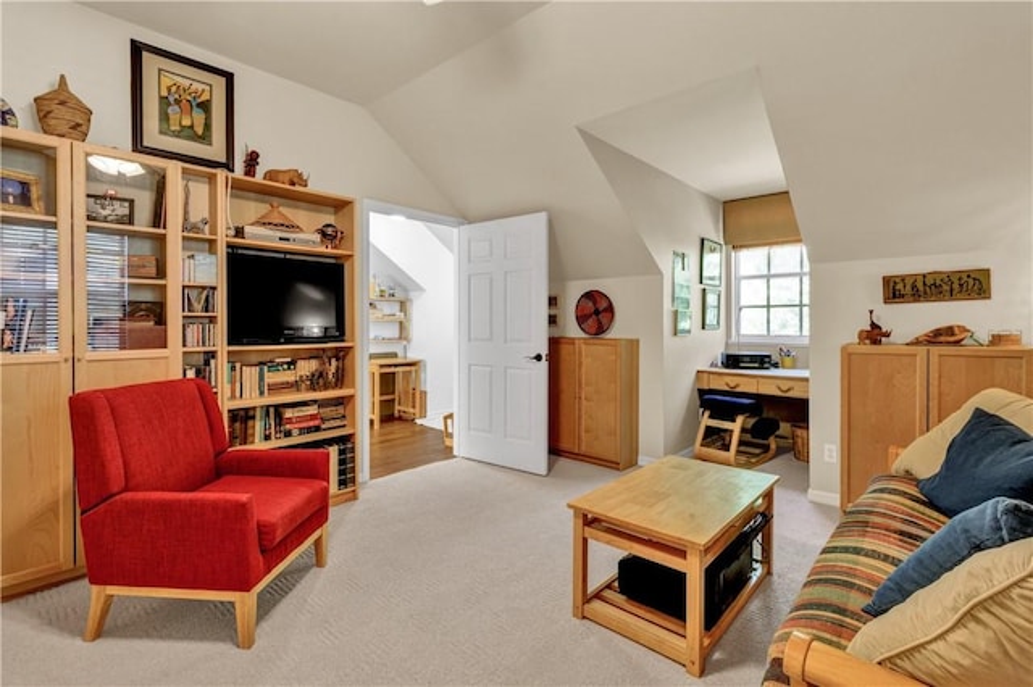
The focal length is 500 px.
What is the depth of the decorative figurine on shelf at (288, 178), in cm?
305.3
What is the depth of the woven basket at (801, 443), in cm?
412.9
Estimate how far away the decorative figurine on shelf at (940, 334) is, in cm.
274.0
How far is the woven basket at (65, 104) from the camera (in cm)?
223.0
